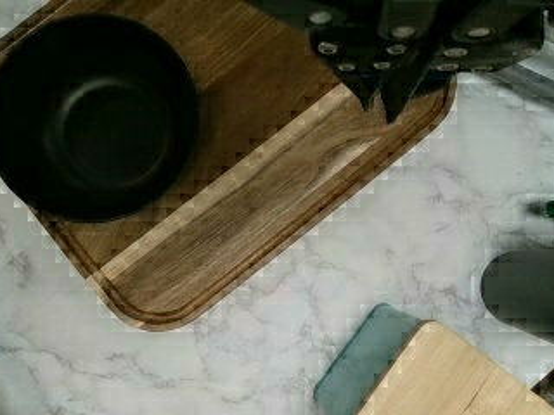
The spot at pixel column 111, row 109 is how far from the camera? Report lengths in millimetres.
Approx. 491 mm
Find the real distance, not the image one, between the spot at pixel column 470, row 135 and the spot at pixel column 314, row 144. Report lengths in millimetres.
Approx. 153 mm
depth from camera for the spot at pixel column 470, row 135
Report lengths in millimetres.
Approx. 515 mm
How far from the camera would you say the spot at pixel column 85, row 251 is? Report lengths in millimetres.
Approx. 486 mm
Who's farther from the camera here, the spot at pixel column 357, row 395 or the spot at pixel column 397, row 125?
The spot at pixel column 397, row 125
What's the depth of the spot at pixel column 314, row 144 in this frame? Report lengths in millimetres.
Approx. 499 mm
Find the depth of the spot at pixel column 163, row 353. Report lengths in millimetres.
Approx. 498 mm
